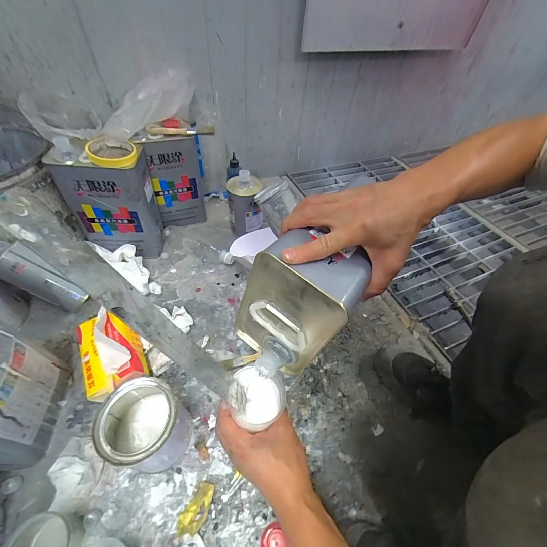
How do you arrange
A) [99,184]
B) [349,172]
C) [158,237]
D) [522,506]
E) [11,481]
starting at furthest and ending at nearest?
1. [349,172]
2. [158,237]
3. [99,184]
4. [11,481]
5. [522,506]

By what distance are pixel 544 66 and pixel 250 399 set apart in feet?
5.670

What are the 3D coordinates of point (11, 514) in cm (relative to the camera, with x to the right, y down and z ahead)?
(-37.9, 34.8, 38.2)

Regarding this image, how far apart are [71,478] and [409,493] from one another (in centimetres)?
53.5

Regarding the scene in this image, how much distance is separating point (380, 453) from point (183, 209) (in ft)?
2.394

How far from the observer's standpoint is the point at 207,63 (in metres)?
0.679

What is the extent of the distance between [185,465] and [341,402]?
295mm

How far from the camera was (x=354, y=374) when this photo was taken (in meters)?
0.549

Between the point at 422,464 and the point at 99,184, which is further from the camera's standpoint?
the point at 99,184

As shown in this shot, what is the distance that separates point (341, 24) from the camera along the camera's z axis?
23.52 inches

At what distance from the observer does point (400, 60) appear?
0.822 metres

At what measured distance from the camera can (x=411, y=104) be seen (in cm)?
98.2

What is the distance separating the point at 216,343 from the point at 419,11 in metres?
0.995

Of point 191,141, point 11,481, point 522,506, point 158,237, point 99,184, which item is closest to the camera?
point 522,506

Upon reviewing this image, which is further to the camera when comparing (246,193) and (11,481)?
(246,193)

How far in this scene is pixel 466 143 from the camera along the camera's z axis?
0.296 m

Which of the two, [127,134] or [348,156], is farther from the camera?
[348,156]

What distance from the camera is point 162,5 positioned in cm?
58.8

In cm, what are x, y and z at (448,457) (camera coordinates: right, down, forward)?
(30.7, 32.2, 46.3)

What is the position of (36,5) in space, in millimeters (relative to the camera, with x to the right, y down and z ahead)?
(-456, -516, 509)

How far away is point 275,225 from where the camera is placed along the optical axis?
0.659m

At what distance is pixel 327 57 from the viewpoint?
28.85 inches

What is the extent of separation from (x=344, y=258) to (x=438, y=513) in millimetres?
472
